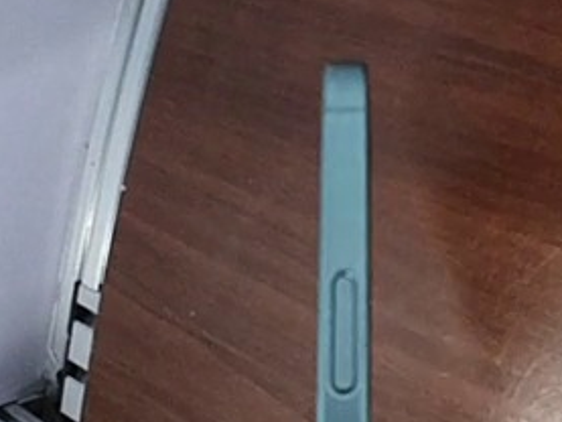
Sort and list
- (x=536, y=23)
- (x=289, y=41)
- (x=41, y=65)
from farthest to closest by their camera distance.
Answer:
(x=41, y=65), (x=289, y=41), (x=536, y=23)

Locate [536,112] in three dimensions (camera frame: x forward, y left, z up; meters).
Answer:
(0.195, -0.077, 0.030)

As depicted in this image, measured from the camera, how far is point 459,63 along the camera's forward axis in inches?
8.07

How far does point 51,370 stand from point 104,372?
0.301 ft

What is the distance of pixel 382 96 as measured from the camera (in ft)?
0.711

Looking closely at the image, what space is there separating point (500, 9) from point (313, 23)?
63 millimetres

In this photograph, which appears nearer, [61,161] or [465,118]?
[465,118]

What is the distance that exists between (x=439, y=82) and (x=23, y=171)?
0.636 feet

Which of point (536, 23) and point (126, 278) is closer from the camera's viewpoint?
point (536, 23)

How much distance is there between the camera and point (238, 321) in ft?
0.809

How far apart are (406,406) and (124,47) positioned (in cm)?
20.1

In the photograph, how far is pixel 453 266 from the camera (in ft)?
0.689

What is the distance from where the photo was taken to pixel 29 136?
29.7 centimetres

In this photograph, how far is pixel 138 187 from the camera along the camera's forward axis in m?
0.263

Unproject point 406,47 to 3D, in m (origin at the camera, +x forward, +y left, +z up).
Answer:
(0.212, -0.040, 0.053)

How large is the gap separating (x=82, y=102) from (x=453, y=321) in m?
0.204

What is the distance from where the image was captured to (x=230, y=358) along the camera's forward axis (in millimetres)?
249

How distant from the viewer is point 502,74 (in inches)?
7.83

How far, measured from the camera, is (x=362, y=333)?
0.313 ft

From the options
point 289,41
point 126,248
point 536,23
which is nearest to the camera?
point 536,23

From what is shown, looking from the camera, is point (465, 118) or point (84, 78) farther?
point (84, 78)

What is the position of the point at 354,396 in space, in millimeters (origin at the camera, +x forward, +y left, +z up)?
(92, -10, -26)
